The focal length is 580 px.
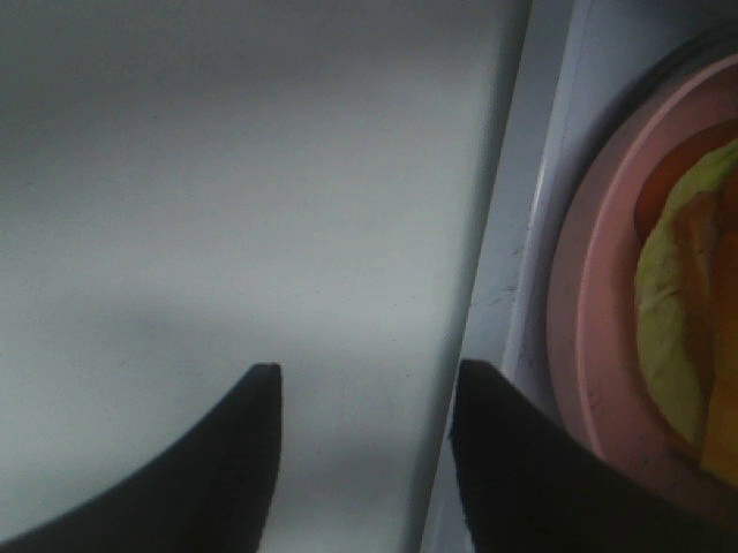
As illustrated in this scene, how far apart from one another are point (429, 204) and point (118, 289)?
0.136 metres

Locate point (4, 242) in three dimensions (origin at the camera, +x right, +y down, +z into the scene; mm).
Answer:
(-125, -4, 199)

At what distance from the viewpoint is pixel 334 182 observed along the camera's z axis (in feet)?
0.806

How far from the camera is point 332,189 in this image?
246 mm

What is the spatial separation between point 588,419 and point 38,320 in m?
0.198

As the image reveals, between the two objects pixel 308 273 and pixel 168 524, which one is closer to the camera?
pixel 168 524

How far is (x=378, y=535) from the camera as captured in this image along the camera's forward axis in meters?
0.270

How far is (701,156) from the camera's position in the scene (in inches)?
9.22

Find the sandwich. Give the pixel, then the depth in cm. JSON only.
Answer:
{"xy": [675, 334], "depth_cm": 23.4}

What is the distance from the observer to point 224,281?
0.230m

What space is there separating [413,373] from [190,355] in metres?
0.101

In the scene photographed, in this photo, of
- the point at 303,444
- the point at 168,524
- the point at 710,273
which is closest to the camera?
the point at 168,524

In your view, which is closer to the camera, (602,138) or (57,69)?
(57,69)

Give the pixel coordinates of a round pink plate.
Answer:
(588, 323)

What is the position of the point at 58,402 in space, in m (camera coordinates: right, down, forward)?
(-0.112, 0.054, 0.210)

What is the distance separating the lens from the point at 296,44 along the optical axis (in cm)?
23.5

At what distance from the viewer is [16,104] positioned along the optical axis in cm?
19.7

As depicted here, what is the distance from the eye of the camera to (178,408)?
22.8 centimetres

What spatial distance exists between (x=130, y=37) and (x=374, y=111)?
0.098 m
